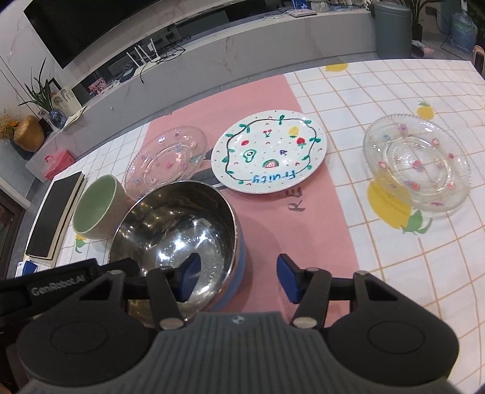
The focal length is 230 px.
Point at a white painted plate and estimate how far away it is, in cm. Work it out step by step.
Position in the image: (270, 151)
Edge pixels: (210, 164), (326, 139)
Apparent size = sqrt((326 - 210)^2 + (164 - 139)^2) = 119 px
True size ≈ 14.7 cm
Depth = focal length * true size / apparent size = 230 * 14.7 / 119 = 28.4 cm
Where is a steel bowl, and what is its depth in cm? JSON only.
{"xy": [176, 224], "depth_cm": 19.0}
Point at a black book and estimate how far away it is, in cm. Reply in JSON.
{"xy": [55, 212], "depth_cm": 36.5}
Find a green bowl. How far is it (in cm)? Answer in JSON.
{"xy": [97, 206], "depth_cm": 30.4}
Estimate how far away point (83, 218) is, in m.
0.29
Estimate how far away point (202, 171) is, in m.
0.30
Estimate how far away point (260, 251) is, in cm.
21.6
